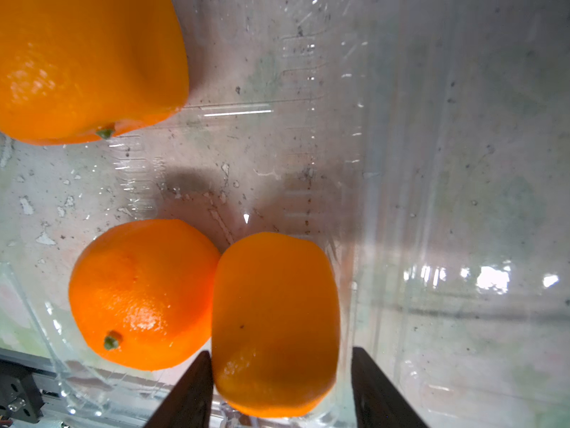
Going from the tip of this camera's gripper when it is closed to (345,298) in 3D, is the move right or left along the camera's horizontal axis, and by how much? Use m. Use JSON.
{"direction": "right", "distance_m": 0.041}

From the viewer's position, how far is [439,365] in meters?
0.159

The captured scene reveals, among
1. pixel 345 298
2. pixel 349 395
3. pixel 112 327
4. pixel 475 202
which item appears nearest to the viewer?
pixel 112 327

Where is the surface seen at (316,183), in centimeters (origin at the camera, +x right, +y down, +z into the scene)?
(1.7, -1.5, 13.2)

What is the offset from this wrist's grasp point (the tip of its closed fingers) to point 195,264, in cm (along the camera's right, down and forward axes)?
(-4.0, -3.0, 1.9)

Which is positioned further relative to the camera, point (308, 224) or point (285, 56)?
point (308, 224)

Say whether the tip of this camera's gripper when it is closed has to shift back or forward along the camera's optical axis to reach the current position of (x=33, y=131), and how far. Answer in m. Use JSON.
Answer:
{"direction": "back", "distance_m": 0.023}

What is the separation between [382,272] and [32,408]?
1.171 feet

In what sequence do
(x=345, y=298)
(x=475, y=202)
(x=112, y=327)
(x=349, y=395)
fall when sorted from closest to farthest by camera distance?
(x=112, y=327), (x=475, y=202), (x=345, y=298), (x=349, y=395)

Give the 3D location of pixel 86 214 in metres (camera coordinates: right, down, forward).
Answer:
(-0.136, 0.000, 0.158)

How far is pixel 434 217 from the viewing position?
0.130 metres

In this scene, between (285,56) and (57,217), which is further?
(57,217)

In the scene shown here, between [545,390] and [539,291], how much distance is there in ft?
0.234

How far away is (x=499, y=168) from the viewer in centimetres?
11.9

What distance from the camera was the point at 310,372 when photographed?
0.082 metres

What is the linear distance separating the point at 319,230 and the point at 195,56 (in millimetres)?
106

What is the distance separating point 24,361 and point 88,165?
220 millimetres

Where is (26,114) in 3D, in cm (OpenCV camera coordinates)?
(-7.5, -2.7, 6.7)

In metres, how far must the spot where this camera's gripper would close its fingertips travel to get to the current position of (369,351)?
0.097

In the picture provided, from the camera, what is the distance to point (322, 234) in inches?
5.54

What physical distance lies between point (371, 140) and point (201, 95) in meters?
0.090

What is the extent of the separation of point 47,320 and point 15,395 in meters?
0.106

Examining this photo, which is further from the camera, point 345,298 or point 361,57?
point 345,298

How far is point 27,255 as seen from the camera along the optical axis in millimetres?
177

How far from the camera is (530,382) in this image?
0.504ft

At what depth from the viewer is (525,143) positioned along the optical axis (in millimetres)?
114

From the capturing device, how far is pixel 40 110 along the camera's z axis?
0.067 metres
